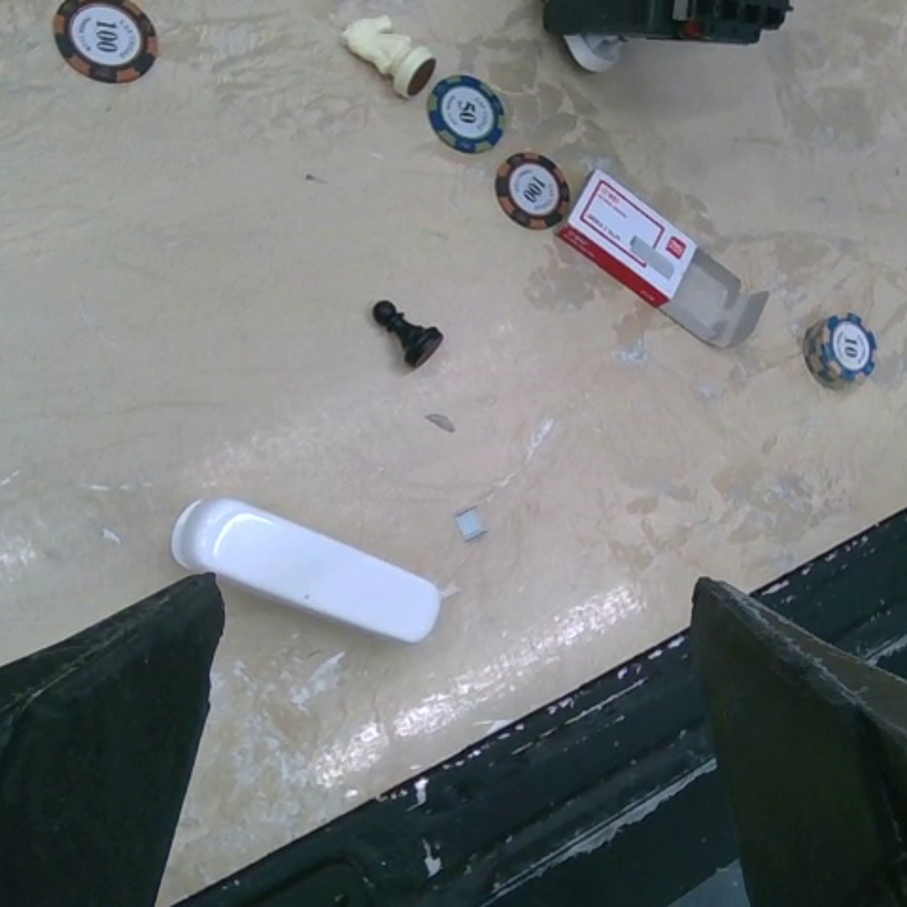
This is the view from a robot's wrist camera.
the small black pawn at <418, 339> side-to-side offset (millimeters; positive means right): -28
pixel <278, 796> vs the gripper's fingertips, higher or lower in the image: lower
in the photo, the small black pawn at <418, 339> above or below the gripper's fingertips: above
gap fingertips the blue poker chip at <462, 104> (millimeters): 319
